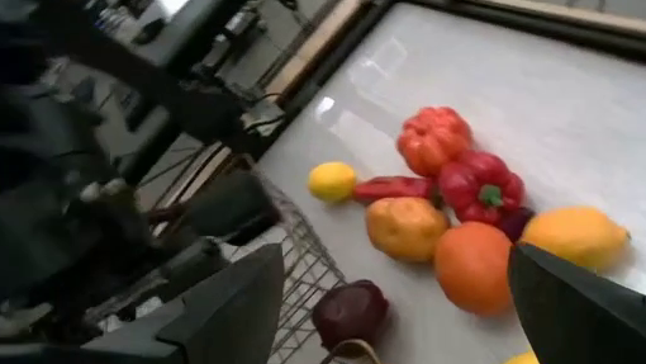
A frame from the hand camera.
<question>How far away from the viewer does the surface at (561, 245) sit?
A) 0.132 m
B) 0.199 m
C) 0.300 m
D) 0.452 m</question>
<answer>C)</answer>
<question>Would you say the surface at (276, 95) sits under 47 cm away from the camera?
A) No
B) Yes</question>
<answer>A)</answer>
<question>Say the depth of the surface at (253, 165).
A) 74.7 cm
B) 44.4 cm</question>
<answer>A)</answer>
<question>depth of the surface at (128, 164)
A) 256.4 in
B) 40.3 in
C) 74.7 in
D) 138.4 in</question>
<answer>B)</answer>
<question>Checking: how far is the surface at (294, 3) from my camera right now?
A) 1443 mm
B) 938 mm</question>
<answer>A)</answer>
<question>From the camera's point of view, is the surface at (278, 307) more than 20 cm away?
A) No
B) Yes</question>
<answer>A)</answer>
